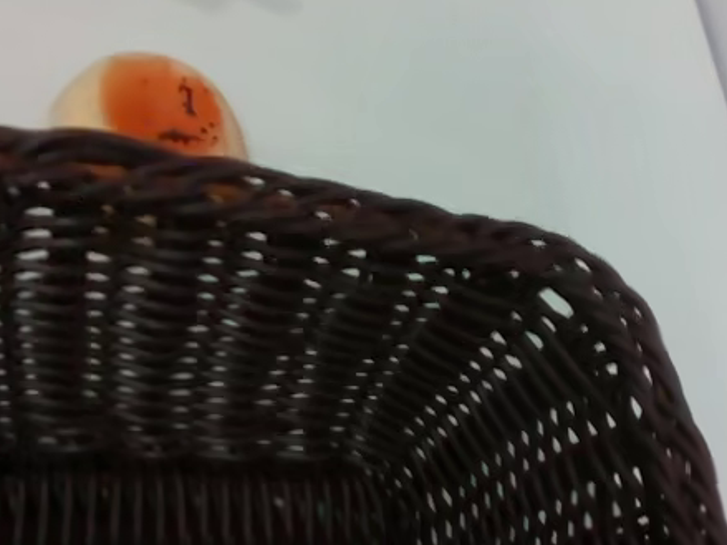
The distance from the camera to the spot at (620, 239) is 393 millimeters.
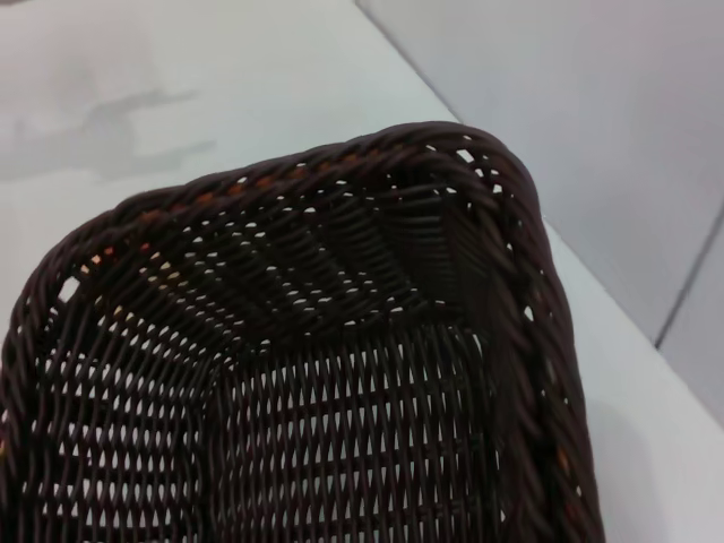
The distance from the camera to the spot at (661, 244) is 366 millimeters.
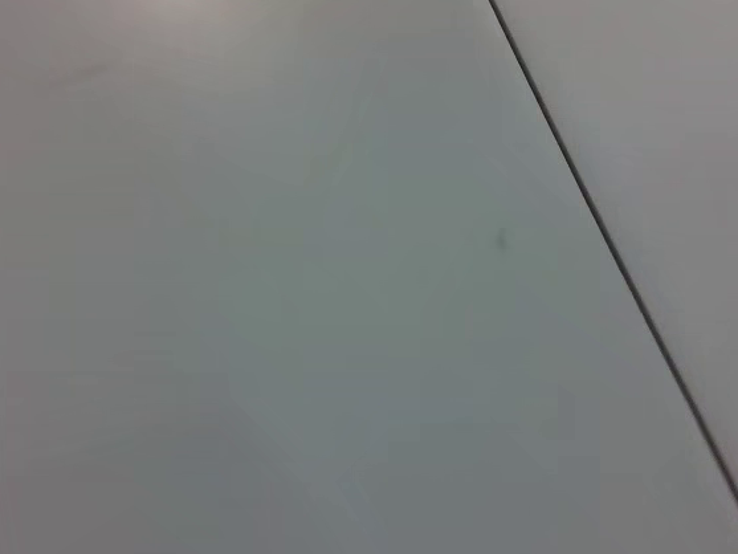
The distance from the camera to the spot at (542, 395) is 386 millimeters.
